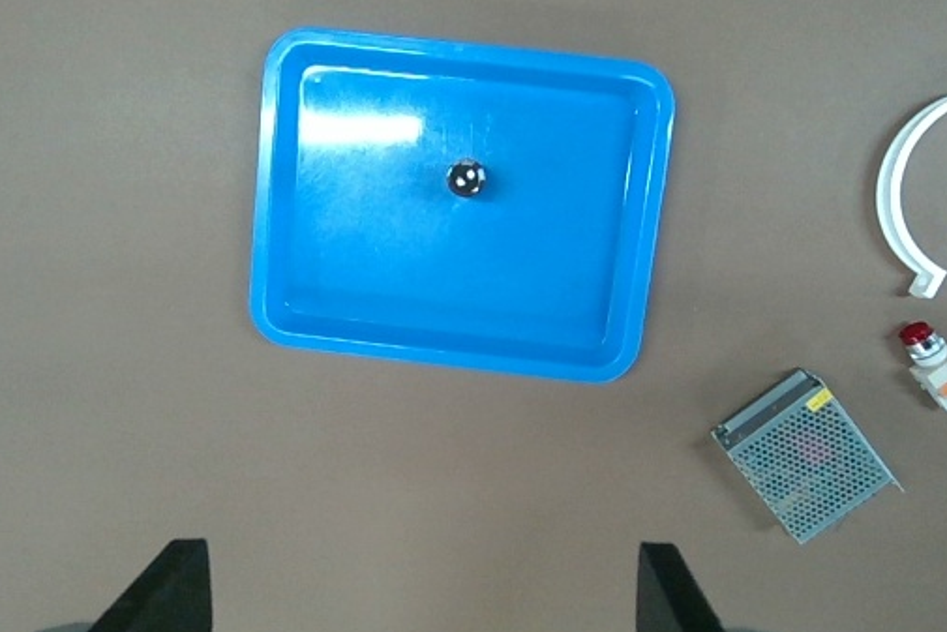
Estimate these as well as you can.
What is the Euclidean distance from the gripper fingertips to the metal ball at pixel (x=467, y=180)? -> It's 17.7 in.
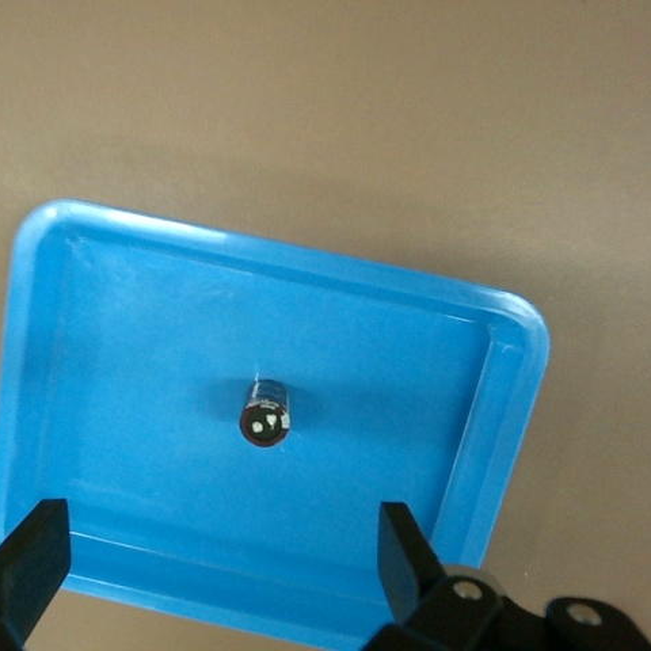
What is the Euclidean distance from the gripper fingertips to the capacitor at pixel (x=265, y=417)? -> It's 5.9 in.
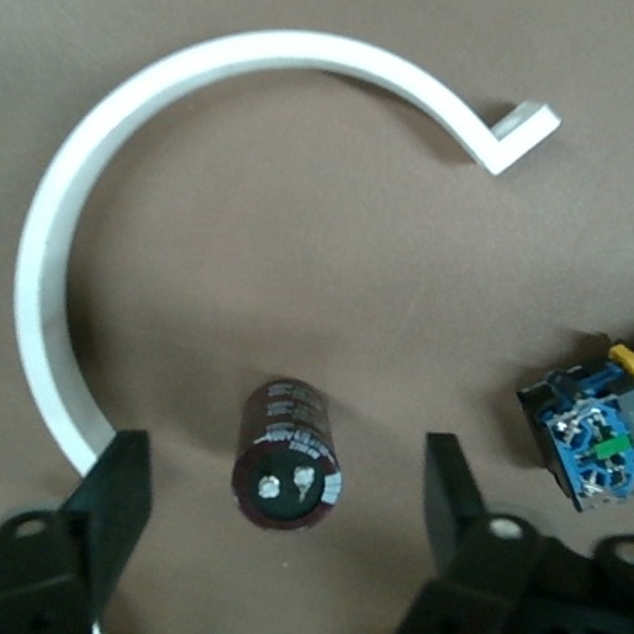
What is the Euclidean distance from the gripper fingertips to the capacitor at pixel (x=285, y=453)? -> It's 0.5 in.
